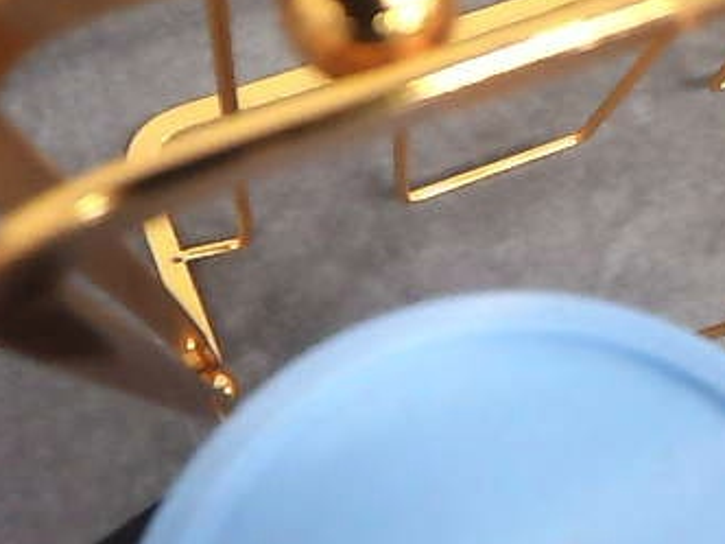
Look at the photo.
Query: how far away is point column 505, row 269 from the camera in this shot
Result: approx. 225 mm
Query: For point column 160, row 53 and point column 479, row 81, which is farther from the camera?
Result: point column 160, row 53
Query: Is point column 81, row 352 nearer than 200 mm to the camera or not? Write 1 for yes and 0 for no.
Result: 1
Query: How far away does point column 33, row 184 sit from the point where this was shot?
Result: approx. 122 mm
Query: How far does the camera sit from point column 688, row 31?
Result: approx. 239 mm
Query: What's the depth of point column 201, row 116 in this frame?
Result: approx. 232 mm
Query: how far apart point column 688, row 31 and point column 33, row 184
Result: approx. 174 mm
